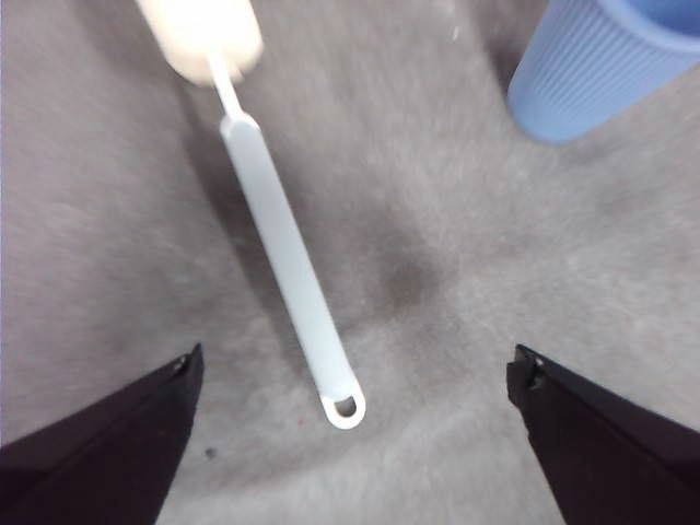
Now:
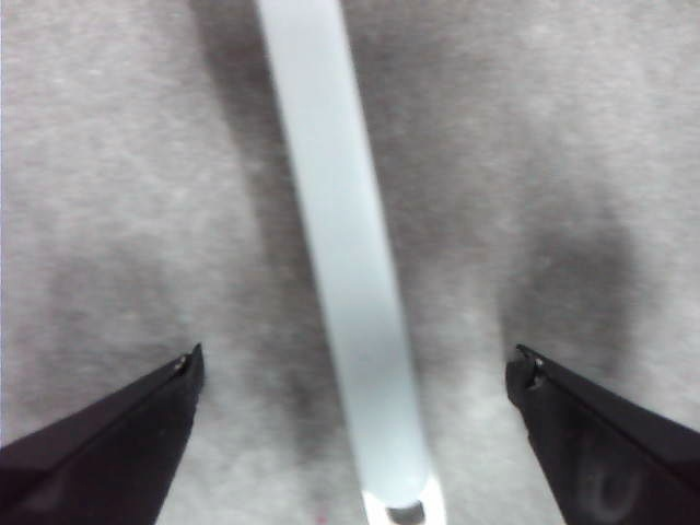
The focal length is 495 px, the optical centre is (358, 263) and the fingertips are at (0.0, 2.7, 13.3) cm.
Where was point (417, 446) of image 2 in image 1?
[344, 364]
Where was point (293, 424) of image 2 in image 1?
[279, 371]
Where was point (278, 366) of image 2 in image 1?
[264, 341]
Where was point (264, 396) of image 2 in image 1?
[259, 358]
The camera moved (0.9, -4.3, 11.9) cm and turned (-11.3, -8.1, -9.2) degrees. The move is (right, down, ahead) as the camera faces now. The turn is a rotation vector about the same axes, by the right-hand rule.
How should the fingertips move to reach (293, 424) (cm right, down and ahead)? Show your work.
Same point in image 1: (279, 371)
Lens distortion: small
Without the rotation = (279, 371) rotated by (11.3, 8.1, 9.2) degrees = (343, 263)
Disparity in y = 263 - 424 = -161 px
Pixels from centre = 263 - 263 = 0 px
Depth = (focal length * move down - pixels from centre * move ahead) / disparity = (495 * (-4.3) - 0 * 11.9) / (-161) = (-2128.5 - 0) / (-161) = -2128.5 / (-161) = 13.2 cm
Right of the camera = (x - centre x) * depth / focal length = (293 - 358) * 13.2 / 495 = -1.7 cm
Down from the camera = (y - centre y) * depth / focal length = (424 - 263) * 13.2 / 495 = 4.3 cm
Offset = (right, down, depth) - fingertips = (-1.7, 4.3, 13.2) - (0.0, 2.7, 13.3) = (-1.7, 1.6, -0.1) cm
Between the fingers? maybe
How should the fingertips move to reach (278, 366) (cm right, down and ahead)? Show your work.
Same point in image 1: (264, 341)
Lens distortion: small
Without the rotation = (264, 341) rotated by (11.3, 8.1, 9.2) degrees = (332, 232)
Disparity in y = 232 - 366 = -134 px
Pixels from centre = 232 - 263 = -31 px
Depth = (focal length * move down - pixels from centre * move ahead) / disparity = (495 * (-4.3) - (-31) * 11.9) / (-134) = (-2128.5 - (-368.9)) / (-134) = -1759.6 / (-134) = 13.1 cm
Right of the camera = (x - centre x) * depth / focal length = (278 - 358) * 13.1 / 495 = -2.1 cm
Down from the camera = (y - centre y) * depth / focal length = (366 - 263) * 13.1 / 495 = 2.7 cm
Offset = (right, down, depth) - fingertips = (-2.1, 2.7, 13.1) - (0.0, 2.7, 13.3) = (-2.1, 0.0, -0.2) cm
Between the fingers? maybe
